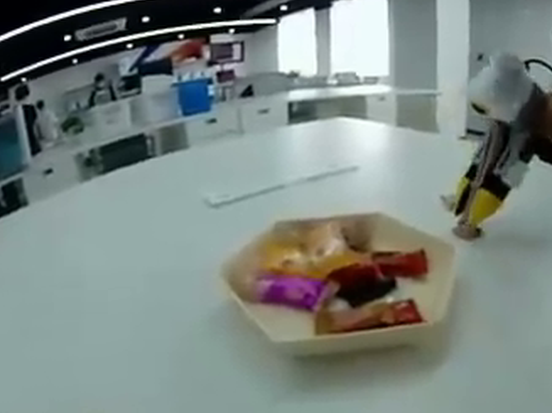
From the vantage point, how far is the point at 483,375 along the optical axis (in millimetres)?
195

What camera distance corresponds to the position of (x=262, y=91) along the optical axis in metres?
3.849

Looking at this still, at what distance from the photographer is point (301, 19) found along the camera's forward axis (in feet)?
19.861

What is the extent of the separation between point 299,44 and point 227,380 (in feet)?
22.172

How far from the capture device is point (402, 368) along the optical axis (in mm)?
218

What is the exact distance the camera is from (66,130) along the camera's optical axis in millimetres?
4432

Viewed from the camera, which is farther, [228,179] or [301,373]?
[228,179]

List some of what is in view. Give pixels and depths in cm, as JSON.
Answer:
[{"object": "pale hexagonal tray", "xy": [243, 282], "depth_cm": 32.4}]

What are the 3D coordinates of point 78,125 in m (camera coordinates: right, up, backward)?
(-2.811, 1.246, -4.408)

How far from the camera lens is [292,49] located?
6229 mm

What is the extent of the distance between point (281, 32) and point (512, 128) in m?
6.928

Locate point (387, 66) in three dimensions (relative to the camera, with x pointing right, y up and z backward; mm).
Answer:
(1583, 2216, -5019)

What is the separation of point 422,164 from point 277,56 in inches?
248.79

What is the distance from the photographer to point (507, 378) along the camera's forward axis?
0.613 feet

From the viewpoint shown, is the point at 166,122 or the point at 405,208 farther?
the point at 166,122

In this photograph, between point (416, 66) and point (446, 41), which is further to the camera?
point (416, 66)

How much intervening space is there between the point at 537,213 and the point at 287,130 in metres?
0.882

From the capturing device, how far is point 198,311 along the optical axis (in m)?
0.318
